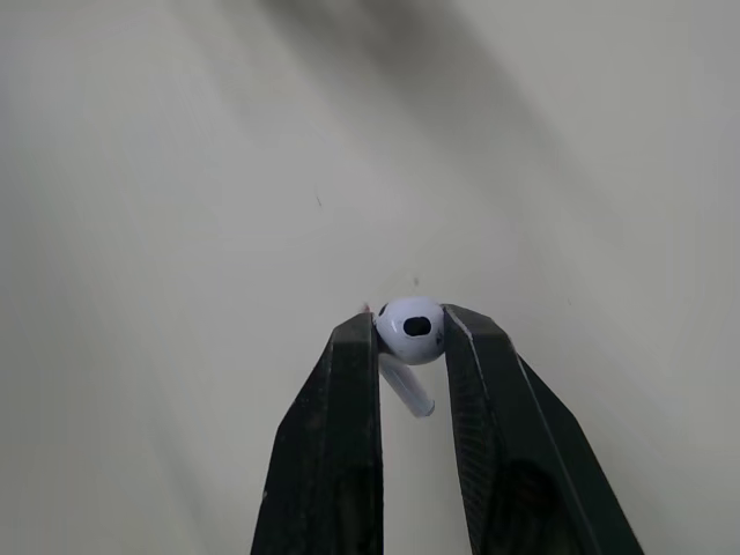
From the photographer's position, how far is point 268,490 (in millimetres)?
60

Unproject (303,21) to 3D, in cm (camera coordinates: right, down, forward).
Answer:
(-2.7, -10.5, 18.1)

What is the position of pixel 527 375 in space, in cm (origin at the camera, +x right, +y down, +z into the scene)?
(2.4, 1.5, 7.0)

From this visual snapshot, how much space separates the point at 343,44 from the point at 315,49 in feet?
0.038

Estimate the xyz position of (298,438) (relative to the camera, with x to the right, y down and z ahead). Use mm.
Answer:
(-10, 23, 65)

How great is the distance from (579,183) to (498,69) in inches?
2.16

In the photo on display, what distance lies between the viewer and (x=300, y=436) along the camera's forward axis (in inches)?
2.58

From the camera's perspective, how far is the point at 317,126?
0.572 feet

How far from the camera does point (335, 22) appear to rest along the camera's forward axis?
0.594 ft

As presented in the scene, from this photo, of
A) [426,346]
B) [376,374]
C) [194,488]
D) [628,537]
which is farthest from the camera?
[194,488]

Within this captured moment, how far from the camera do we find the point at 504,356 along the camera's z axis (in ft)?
0.236

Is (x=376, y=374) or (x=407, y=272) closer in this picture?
(x=376, y=374)

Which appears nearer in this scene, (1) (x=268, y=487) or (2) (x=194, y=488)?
(1) (x=268, y=487)

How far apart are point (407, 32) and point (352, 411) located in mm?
165

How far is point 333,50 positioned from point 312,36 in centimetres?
1.1

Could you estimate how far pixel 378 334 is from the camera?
0.318 ft

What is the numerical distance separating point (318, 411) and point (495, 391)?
27 mm

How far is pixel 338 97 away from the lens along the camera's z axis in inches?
6.94

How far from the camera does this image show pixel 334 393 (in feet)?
0.229

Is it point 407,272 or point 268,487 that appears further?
point 407,272

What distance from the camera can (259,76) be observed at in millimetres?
178

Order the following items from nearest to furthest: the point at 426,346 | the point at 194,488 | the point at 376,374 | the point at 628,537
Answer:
1. the point at 628,537
2. the point at 376,374
3. the point at 426,346
4. the point at 194,488
